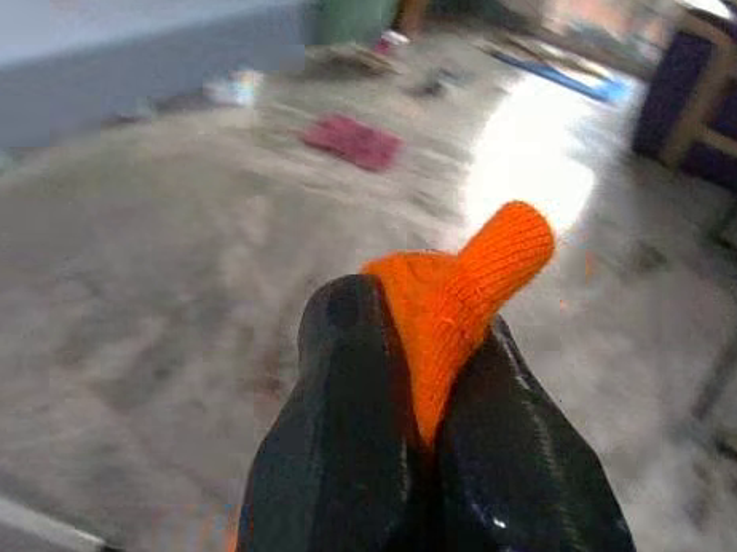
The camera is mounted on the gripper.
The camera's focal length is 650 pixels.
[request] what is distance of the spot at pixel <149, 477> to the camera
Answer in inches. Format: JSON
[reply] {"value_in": 35.7}
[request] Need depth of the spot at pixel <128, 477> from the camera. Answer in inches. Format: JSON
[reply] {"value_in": 35.5}
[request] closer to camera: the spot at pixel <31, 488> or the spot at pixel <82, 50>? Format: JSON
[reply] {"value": "spot at pixel <82, 50>"}
